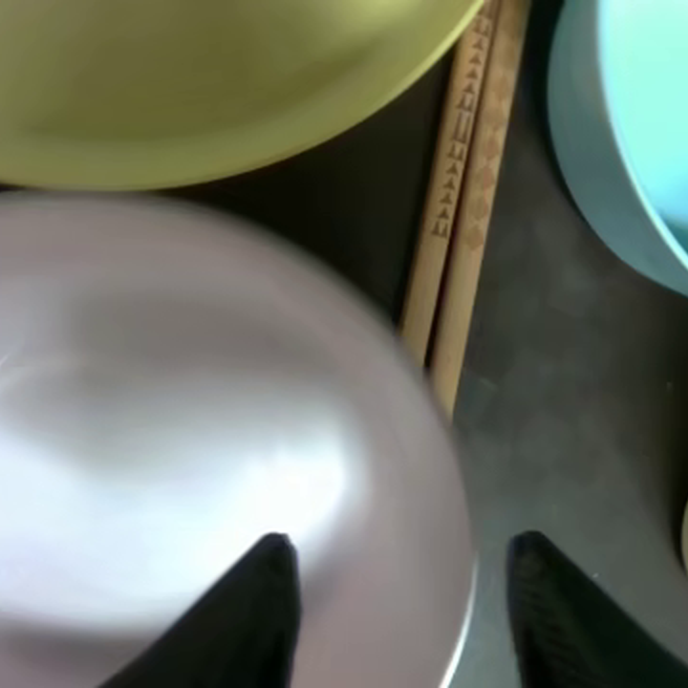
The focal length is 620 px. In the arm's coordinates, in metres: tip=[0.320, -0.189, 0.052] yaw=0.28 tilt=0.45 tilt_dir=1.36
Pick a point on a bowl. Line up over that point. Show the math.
Bowl: at (67, 94)
Spot straight below the gripper: (351, 491)
Error right in the picture ≈ -0.059 m
Error up in the picture ≈ 0.085 m
Picture right, in the arm's axes = (cos(yaw), sin(yaw)) = (cos(0.28), sin(0.28)) = (0.961, 0.276)
Picture up, in the arm's axes = (-sin(yaw), cos(yaw)) = (-0.276, 0.961)
Move = error right × picture right + error up × picture up = -0.059 × (0.961, 0.276) + 0.085 × (-0.276, 0.961) = (-0.080, 0.065) m
Target = tip + move = (0.320, -0.189) + (-0.080, 0.065) = (0.240, -0.124) m
Distance to move = √((-0.080)² + 0.065²) = 0.103 m
Lined up before moving (within 0.02 m)? 0.103 ≥ 0.02, so no
